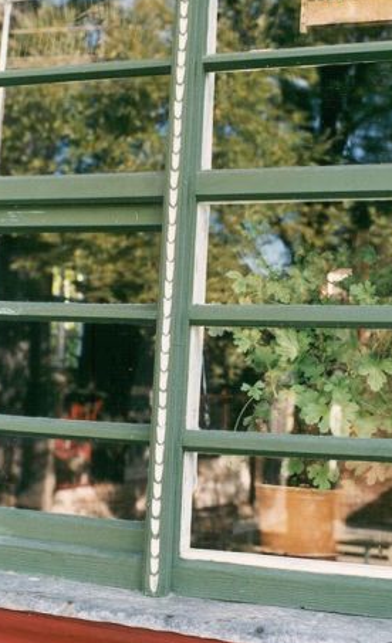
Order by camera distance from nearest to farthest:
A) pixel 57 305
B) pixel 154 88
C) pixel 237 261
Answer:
pixel 57 305 < pixel 237 261 < pixel 154 88

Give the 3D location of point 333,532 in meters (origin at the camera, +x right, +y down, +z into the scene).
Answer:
(0.33, 0.51, 2.27)

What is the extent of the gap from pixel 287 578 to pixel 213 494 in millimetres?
2055

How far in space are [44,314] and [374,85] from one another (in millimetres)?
3840

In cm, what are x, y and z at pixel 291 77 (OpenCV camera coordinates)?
(56, -142, 540)

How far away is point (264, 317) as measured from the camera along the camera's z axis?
1.78 meters

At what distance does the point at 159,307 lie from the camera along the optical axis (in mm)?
1819

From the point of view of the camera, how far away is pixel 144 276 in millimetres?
5448

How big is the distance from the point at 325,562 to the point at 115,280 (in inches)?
153

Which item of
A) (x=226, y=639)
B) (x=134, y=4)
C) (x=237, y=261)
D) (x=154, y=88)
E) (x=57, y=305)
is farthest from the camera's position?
(x=154, y=88)

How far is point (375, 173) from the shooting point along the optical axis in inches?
68.7

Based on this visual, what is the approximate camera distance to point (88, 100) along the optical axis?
541 centimetres

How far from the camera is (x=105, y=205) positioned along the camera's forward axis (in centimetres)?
195

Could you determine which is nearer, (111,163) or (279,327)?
(279,327)

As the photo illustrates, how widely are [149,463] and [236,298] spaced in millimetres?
645

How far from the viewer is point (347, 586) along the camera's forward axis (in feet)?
5.49

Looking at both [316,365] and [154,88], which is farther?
[154,88]

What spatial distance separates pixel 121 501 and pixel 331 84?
9.02 feet

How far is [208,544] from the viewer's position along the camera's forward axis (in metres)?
3.27

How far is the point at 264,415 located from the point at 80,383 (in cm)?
344

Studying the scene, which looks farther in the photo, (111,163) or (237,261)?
(111,163)

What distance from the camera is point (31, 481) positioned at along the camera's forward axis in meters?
5.34

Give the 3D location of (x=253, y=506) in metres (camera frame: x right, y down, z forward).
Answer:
(0.17, 0.56, 2.83)
